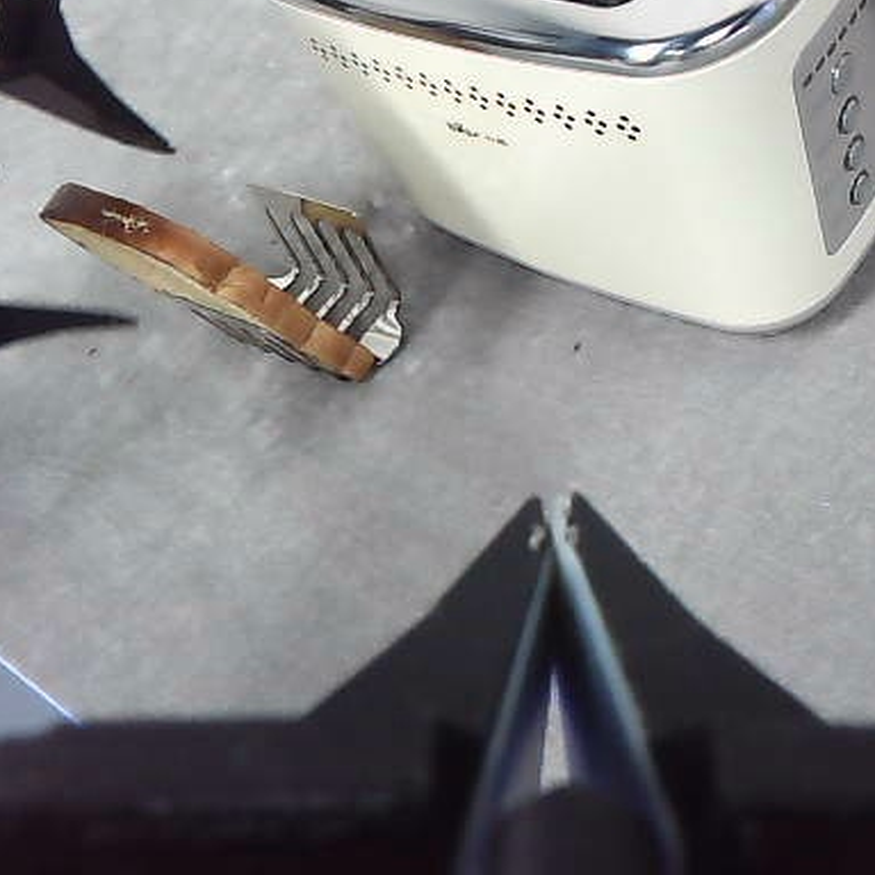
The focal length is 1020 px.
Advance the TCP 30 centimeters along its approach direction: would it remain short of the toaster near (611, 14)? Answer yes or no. No
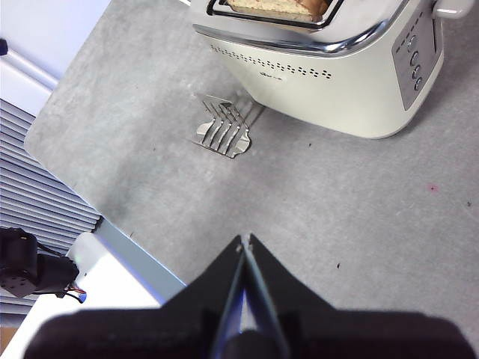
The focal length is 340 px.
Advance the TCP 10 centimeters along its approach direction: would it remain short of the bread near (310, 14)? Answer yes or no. Yes
